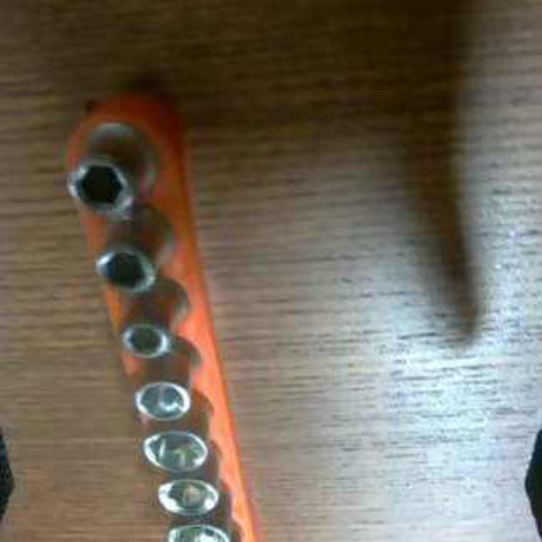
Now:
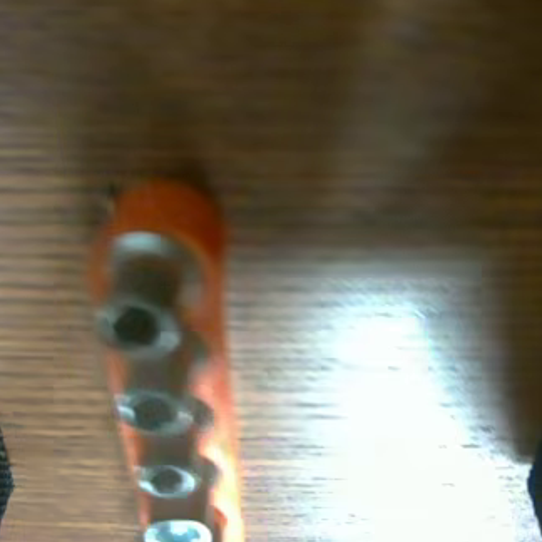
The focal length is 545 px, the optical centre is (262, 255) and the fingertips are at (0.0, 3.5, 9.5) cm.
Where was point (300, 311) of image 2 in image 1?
[257, 206]
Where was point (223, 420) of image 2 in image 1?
[197, 306]
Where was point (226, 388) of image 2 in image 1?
[198, 276]
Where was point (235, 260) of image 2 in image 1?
[193, 160]
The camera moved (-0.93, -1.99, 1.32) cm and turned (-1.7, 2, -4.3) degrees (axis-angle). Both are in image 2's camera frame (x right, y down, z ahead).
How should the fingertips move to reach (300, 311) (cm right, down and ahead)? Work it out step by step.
Match in image 1: (257, 206)
Lens distortion: small
With the camera's turn undone = (257, 206) rotated by (1.7, -2, 4.3) degrees = (242, 189)
Disparity in y = 189 − 311 = -122 px
Pixels from centre = 189 − 255 = -66 px
Depth = (focal length × move down − pixels from centre × move ahead) / disparity = (545 × (-1.99) − (-66) × 1.32) / (-122) = (-1084.55 − (-87.12)) / (-122) = -997.43 / (-122) = 8.2 cm
Right of the camera = (x − centre x) × depth / focal length = (300 − 262) × 8.2 / 545 = 0.6 cm
Down from the camera = (y − centre y) × depth / focal length = (311 − 255) × 8.2 / 545 = 0.8 cm
From the fingertips = (right, down, depth) − fingertips = (0.6, 0.8, 8.2) − (0.0, 3.5, 9.5) = (0.6, -2.7, -1.3) cm
Is that point where the fingertips would close? no
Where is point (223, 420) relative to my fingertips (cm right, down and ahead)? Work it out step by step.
Match in image 1: (197, 306)
Lens distortion: small
With the camera's turn undone = (197, 306) rotated by (1.7, -2, 4.3) degrees = (175, 284)
Disparity in y = 284 − 420 = -136 px
Pixels from centre = 284 − 255 = 29 px
Depth = (focal length × move down − pixels from centre × move ahead) / disparity = (545 × (-1.99) − 29 × 1.32) / (-136) = (-1084.55 − 38.28) / (-136) = -1122.83 / (-136) = 8.3 cm
Right of the camera = (x − centre x) × depth / focal length = (223 − 262) × 8.3 / 545 = -0.6 cm
Down from the camera = (y − centre y) × depth / focal length = (420 − 255) × 8.3 / 545 = 2.5 cm
From the fingertips = (right, down, depth) − fingertips = (-0.6, 2.5, 8.3) − (0.0, 3.5, 9.5) = (-0.6, -1.0, -1.2) cm
Is that point where the fingertips would close? maybe
